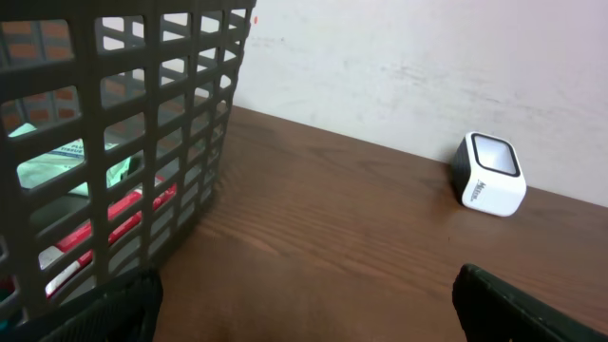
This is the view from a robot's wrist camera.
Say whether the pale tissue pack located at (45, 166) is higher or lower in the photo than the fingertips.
higher

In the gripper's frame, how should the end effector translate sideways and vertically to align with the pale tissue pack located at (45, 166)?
23.7 centimeters left, 4.6 centimeters down

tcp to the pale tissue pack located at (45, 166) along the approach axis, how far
17.8 centimeters

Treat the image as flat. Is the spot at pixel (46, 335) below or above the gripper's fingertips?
below

